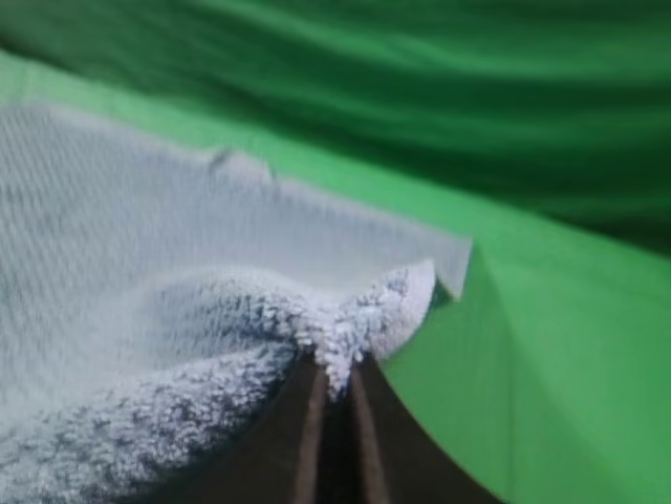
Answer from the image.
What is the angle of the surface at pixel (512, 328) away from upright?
90°
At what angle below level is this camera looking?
62°
